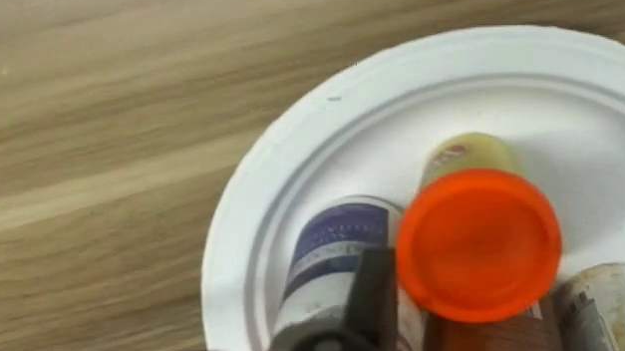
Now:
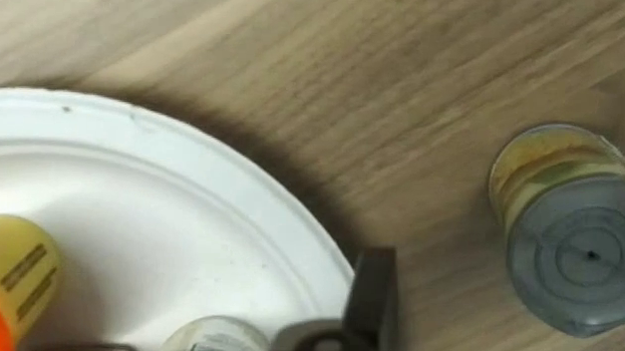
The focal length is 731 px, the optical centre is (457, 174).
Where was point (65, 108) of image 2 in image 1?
out of view
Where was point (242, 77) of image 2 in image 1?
out of view
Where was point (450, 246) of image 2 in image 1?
out of view
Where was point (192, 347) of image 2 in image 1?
out of view
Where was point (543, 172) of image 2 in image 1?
out of view
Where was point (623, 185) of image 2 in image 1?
out of view
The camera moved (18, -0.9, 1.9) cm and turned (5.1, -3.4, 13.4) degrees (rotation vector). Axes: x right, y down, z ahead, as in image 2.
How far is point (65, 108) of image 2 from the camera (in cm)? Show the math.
In image 1: out of view, so can't triangulate
Depth by eye: about 21.8 cm
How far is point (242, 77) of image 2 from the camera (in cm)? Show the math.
In image 1: out of view, so can't triangulate
Depth by eye: about 23.8 cm
